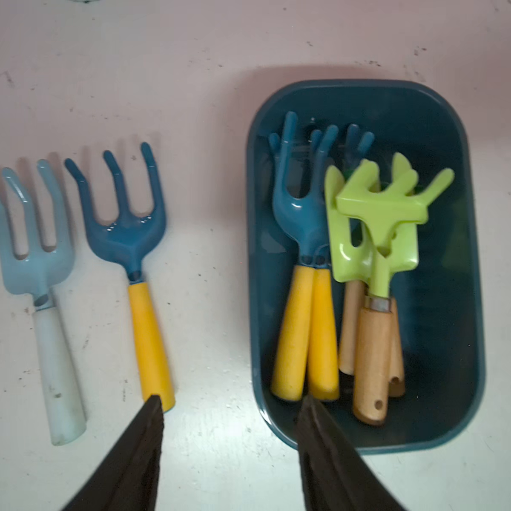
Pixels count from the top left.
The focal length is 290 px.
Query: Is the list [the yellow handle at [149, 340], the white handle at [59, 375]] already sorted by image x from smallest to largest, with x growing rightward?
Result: No
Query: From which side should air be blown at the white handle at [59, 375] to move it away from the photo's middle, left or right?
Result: Right
